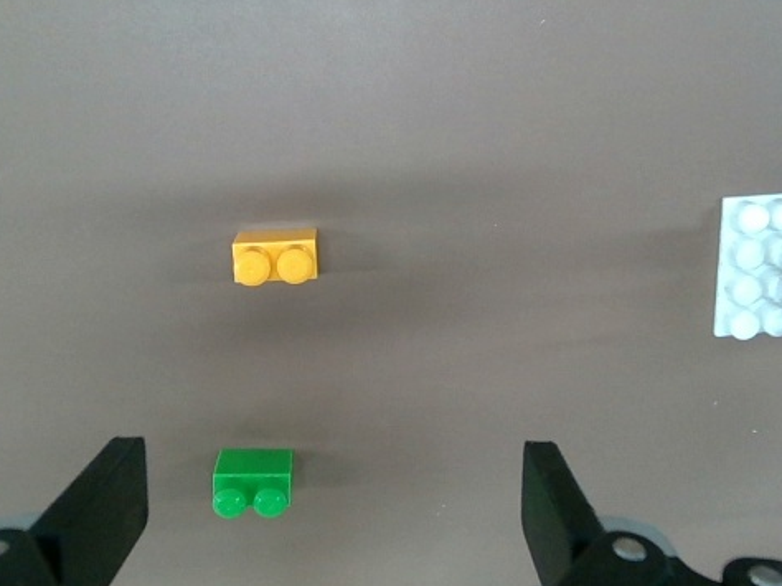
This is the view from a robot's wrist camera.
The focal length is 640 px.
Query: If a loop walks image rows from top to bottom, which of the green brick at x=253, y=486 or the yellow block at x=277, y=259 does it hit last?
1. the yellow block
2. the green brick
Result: 2
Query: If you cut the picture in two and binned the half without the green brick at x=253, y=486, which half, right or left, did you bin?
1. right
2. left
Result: 1
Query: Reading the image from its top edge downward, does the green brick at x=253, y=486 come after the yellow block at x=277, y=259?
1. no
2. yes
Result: 2
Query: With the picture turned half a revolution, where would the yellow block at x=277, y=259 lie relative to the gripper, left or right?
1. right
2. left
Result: 1
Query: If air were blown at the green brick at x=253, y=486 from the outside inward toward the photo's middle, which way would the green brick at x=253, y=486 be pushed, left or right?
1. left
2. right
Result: 2
